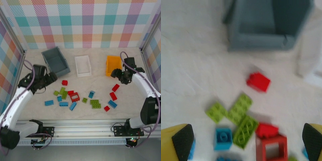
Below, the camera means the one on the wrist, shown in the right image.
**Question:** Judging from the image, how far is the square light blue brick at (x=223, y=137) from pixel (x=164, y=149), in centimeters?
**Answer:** They're about 21.1 centimeters apart.

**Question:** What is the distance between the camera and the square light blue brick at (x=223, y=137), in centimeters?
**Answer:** The depth is 25.9 centimeters.

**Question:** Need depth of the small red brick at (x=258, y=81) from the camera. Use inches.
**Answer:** Its depth is about 11.0 inches.

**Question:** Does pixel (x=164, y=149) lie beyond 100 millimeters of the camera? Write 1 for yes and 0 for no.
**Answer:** 0

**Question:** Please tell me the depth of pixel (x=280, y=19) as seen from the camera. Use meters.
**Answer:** Somewhere near 0.314 meters.

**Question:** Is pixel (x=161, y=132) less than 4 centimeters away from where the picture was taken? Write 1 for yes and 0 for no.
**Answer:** 0

